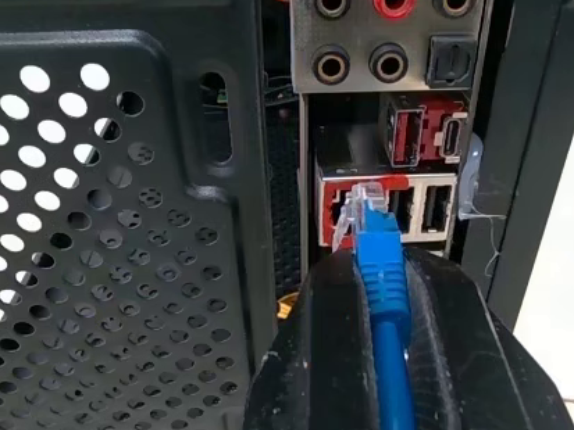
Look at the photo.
Input: Which sits in front relative to the camera, the spot at pixel x=270, y=61 or the spot at pixel x=168, y=426?
Output: The spot at pixel x=270, y=61
Input: Find the depth of the spot at pixel x=266, y=282.
Output: 141 mm
Input: What's the distance from my viewpoint to the spot at pixel x=476, y=181?
Output: 129 mm
Input: What is the Euclidean distance between the spot at pixel x=266, y=282 and the spot at pixel x=21, y=248?
Output: 58 mm
Input: Which is more close to camera, the spot at pixel x=21, y=248 or the spot at pixel x=207, y=375?
Output: The spot at pixel x=21, y=248
Input: What is the depth value of the spot at pixel x=200, y=282?
Output: 138 mm
